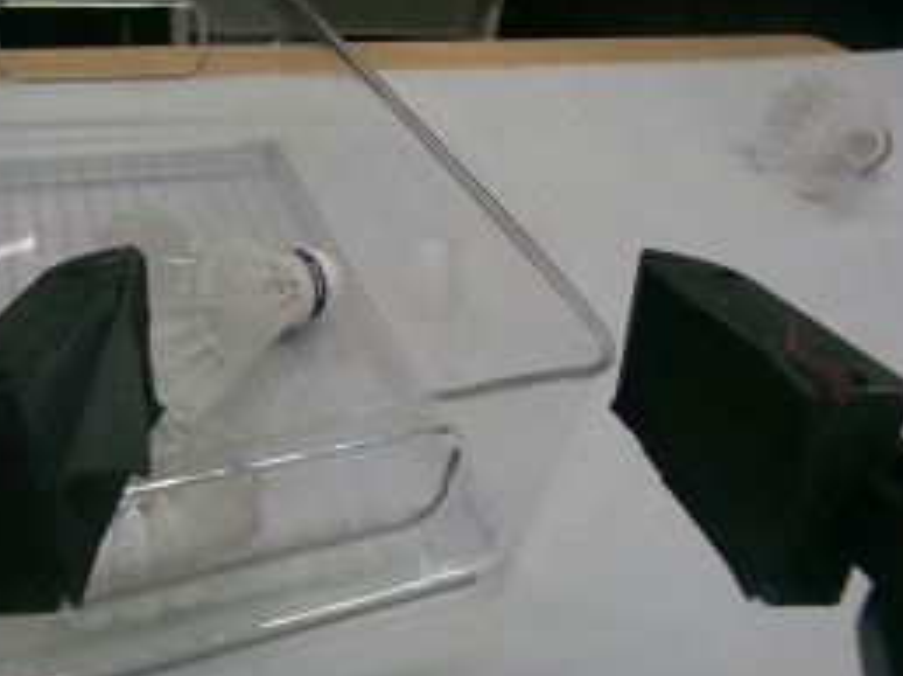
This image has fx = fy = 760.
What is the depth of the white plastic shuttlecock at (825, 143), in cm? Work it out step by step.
True span ≈ 6.1 cm
Edge pixels: (792, 82), (846, 180)
Span in pixels = √((846 - 792)² + (180 - 82)²) = 112 px
Depth = focal length × true span / span in pixels = 760 × 6.1 / 112 = 41.4 cm
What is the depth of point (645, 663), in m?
0.192
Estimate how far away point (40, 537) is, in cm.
7.6
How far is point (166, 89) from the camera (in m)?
0.417
